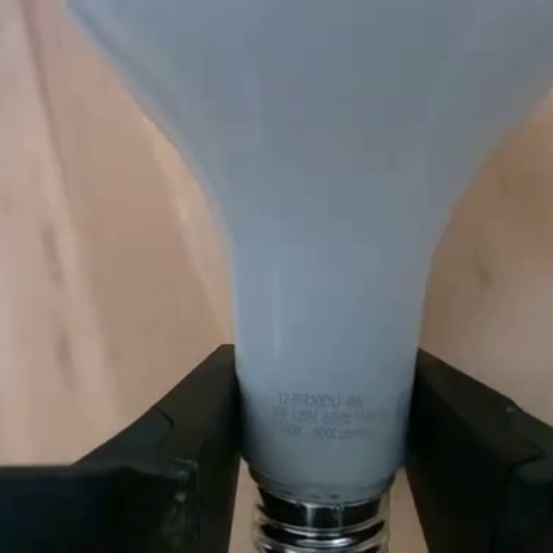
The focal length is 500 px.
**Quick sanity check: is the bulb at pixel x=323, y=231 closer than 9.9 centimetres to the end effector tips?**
yes

